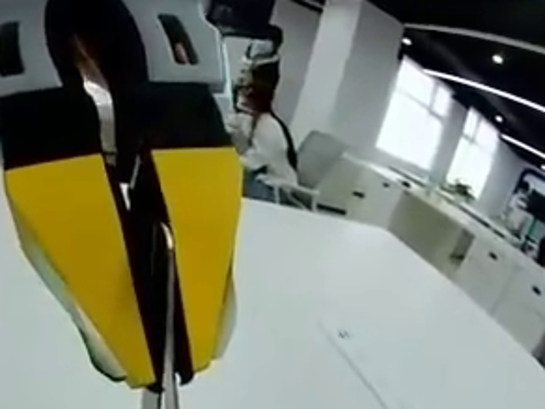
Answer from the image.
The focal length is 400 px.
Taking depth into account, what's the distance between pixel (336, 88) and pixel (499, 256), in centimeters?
~253.3 centimeters.
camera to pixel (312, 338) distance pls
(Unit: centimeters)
~44.4 centimeters.
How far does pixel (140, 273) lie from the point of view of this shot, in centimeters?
~7.0 centimeters.
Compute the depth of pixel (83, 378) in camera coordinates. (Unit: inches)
~10.1 inches.
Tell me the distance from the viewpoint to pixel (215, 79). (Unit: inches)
~4.1 inches.
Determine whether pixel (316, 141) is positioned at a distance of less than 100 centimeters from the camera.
Nope.
